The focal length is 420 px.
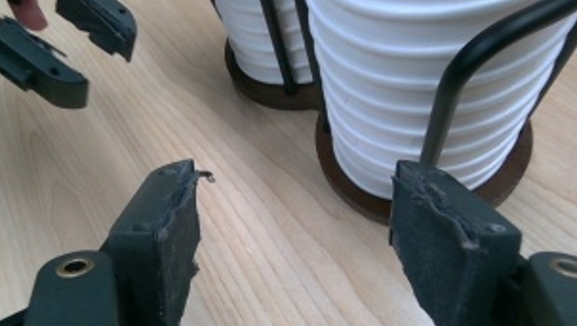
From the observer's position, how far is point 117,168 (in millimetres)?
267

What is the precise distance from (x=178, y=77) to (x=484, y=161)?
0.692 feet

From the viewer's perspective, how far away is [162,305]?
7.1 centimetres

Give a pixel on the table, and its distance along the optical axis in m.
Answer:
[292,227], 0.221 m

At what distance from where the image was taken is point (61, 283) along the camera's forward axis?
6.1 cm

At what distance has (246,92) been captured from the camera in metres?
0.266

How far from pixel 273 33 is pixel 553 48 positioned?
118mm

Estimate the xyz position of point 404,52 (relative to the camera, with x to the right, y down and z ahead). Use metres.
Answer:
(0.033, -0.031, 0.120)

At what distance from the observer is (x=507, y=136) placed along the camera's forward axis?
17.1 cm

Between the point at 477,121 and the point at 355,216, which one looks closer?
the point at 477,121

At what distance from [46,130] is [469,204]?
0.310 m

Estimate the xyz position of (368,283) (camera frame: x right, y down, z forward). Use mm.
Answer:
(38, 57, 200)

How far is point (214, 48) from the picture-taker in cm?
30.4

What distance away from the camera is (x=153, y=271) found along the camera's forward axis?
6.9cm

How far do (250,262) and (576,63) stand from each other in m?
0.208

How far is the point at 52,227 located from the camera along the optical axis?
25.5 cm

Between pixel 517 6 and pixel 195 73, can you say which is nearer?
pixel 517 6

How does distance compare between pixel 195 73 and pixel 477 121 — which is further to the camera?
pixel 195 73
